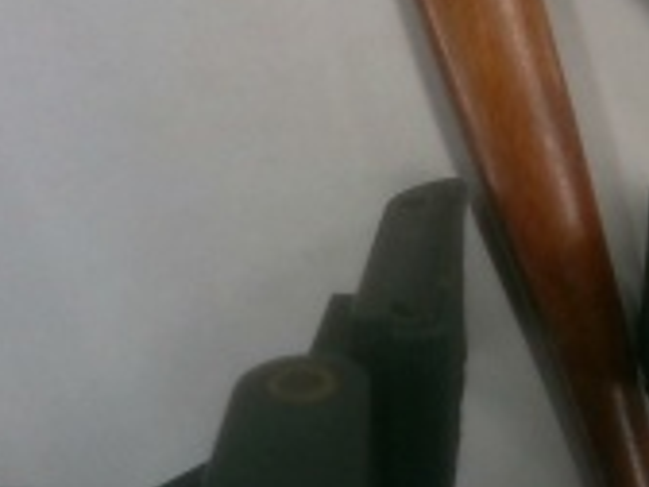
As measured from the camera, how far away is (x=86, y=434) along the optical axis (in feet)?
0.39

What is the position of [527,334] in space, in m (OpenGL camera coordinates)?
(0.027, -0.012, -0.108)

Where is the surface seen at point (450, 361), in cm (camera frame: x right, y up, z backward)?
(1.1, -1.0, -7.1)

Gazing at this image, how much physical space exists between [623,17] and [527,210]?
0.03 m

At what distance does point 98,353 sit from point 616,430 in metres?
0.07

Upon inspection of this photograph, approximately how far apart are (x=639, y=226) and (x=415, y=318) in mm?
48

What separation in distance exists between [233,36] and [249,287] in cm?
3.3

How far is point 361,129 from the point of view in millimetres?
111

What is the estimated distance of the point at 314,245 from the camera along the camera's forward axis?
11.3 centimetres

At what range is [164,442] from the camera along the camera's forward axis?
118 mm

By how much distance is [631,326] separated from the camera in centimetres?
10.5

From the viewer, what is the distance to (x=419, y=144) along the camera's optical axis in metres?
0.11

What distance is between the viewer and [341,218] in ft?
0.37

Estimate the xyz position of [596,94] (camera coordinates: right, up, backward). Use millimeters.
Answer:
(35, 19, -105)

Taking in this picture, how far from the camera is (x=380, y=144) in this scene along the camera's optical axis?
0.11 meters

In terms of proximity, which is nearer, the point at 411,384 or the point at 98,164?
the point at 411,384

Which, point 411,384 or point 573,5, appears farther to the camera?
point 573,5

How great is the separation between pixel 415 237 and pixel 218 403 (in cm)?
4.6

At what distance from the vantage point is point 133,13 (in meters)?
0.12
